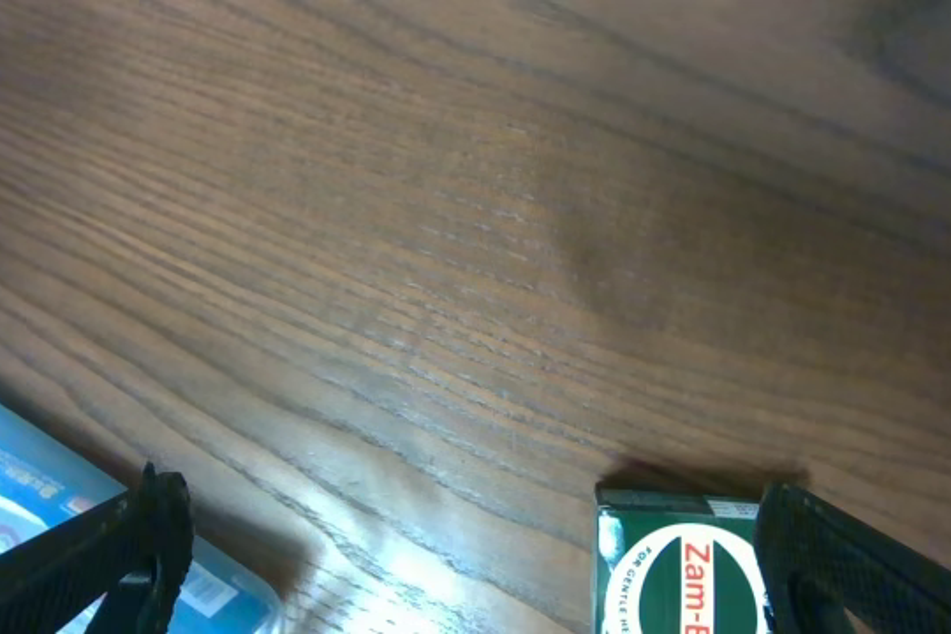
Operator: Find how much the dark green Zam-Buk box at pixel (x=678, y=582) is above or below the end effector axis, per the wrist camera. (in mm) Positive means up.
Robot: -81
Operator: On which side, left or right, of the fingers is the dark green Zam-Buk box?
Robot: right
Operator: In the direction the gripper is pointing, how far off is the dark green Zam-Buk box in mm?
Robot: 58
